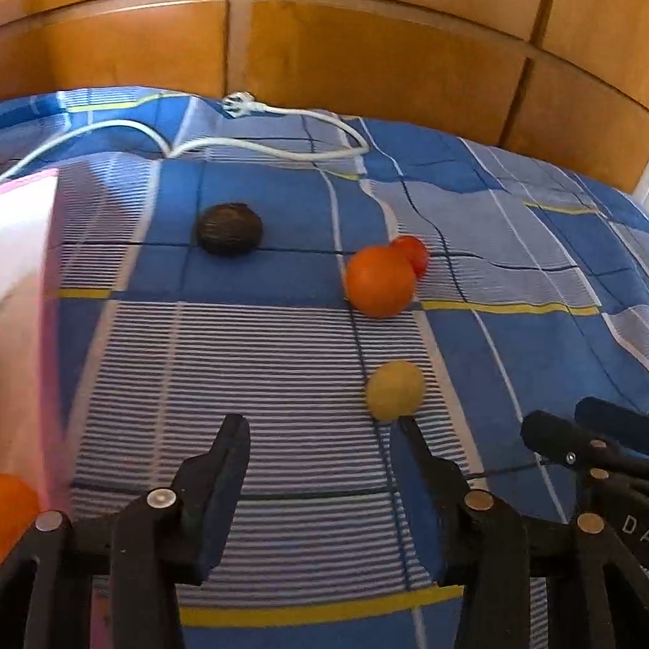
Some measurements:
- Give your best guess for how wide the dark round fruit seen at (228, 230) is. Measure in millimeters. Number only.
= 41
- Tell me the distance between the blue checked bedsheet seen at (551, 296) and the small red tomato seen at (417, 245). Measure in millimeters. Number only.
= 120
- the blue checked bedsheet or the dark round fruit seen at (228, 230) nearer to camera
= dark round fruit
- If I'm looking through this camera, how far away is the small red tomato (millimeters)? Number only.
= 236
